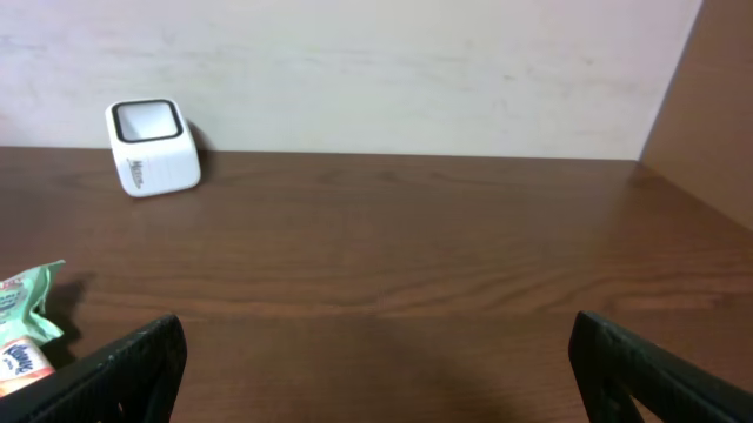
Prompt: If the end effector travels 700 millimetres straight along where it's pointed, does it stop short of the white barcode scanner? (yes/no)
Response: no

Prompt: Does the end effector need a leftward or rightward shift to align with the tissue pack?
Response: left

Prompt: Range to the tissue pack?
Response: 274 millimetres

Prompt: Q: lateral offset of the white barcode scanner from the end effector's fingertips.
Response: left by 258 millimetres

